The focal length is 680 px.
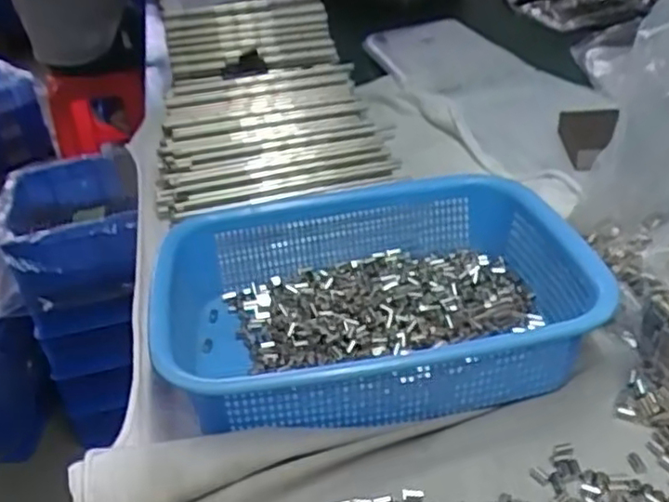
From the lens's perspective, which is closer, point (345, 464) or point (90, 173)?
point (345, 464)

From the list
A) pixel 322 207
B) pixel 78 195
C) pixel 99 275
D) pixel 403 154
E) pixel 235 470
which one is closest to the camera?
pixel 235 470

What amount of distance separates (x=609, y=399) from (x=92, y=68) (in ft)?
4.340

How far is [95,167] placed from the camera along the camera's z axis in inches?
45.12

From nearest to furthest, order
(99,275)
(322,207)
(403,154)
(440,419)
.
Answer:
1. (440,419)
2. (322,207)
3. (403,154)
4. (99,275)

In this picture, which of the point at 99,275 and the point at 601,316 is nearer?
the point at 601,316

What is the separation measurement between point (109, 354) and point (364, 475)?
2.800ft

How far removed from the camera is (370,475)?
39.5 centimetres

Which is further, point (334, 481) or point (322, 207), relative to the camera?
point (322, 207)

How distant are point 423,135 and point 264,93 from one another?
17.1 centimetres

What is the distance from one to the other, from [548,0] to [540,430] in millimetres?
822

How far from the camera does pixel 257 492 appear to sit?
380 mm

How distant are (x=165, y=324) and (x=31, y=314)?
0.661m

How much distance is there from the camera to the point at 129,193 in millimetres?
1181

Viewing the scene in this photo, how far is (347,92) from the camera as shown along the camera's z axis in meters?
0.730

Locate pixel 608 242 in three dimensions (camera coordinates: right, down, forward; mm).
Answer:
(208, -7, 521)

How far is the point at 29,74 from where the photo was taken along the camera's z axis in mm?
1628

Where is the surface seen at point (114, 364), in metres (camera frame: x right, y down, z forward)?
(-0.381, 0.197, 1.162)

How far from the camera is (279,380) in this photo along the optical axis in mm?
365

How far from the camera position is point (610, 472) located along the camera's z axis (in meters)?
0.387

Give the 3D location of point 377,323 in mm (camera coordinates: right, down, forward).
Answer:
(31, 52, 487)

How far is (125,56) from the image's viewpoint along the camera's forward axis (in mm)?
1375
